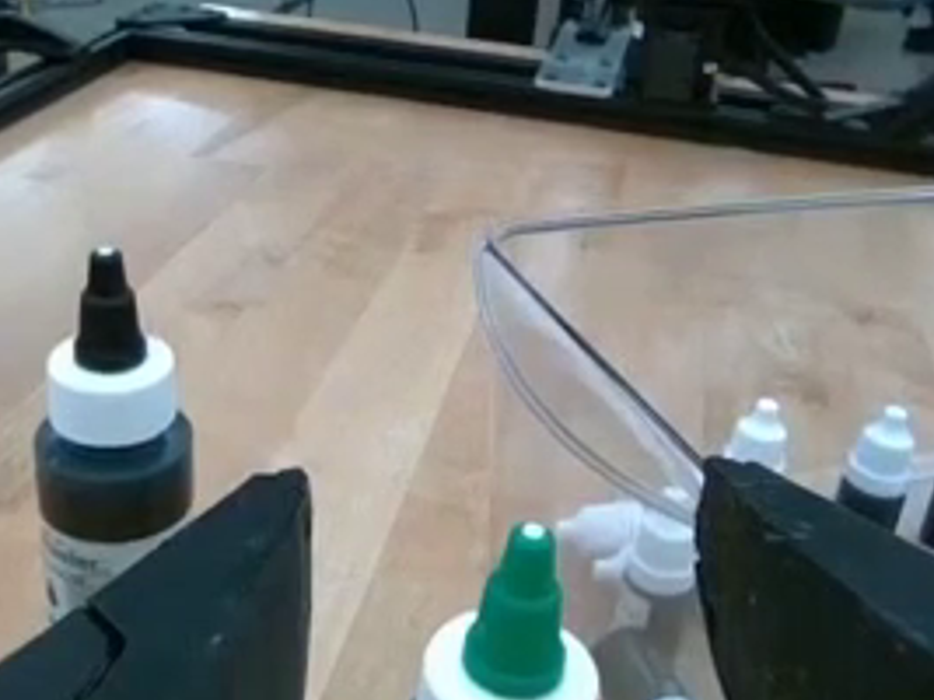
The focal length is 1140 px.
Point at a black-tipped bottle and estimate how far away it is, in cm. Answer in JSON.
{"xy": [113, 446], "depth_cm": 23.8}
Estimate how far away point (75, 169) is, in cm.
57.8
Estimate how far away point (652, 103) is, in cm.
71.3
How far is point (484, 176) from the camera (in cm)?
61.6
